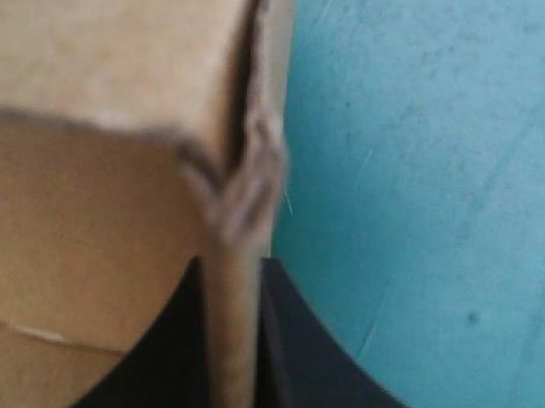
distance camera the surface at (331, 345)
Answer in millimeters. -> 90mm
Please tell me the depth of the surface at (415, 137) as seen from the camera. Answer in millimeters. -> 223mm
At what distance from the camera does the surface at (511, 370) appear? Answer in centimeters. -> 23.0cm
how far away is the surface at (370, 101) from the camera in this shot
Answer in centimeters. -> 22.3cm
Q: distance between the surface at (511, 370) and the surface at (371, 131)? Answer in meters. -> 0.098m
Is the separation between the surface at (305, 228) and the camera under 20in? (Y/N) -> Y
